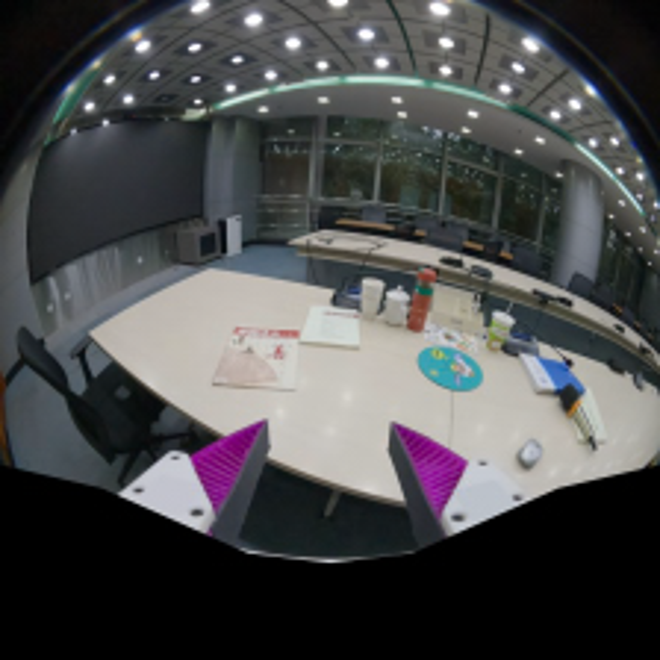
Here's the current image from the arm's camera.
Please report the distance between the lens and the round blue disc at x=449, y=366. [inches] 28.4 inches
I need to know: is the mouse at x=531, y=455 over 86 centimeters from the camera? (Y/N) N
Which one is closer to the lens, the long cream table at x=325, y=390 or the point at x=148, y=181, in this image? the long cream table at x=325, y=390
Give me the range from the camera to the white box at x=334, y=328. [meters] 0.863 meters
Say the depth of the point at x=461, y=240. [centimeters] 263.8 centimeters
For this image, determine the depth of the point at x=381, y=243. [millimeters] 2372 millimeters
